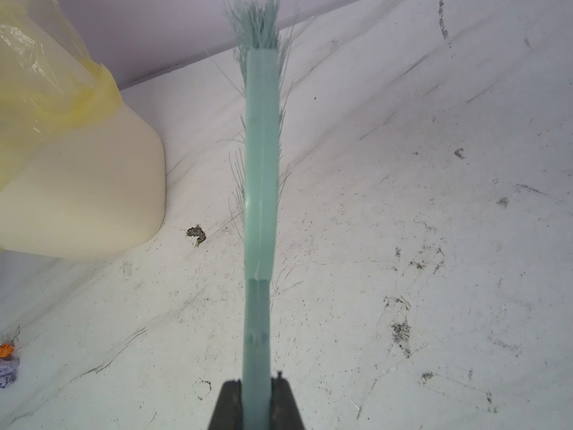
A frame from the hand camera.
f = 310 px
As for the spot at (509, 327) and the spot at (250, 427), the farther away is the spot at (509, 327).
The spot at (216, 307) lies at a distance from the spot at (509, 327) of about 27.3 cm.
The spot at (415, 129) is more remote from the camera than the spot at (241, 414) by 26.0 cm.
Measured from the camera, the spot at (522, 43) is 33.1 cm away.
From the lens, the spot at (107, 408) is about 36.3 cm away.
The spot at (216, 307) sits 35.4 cm from the camera.
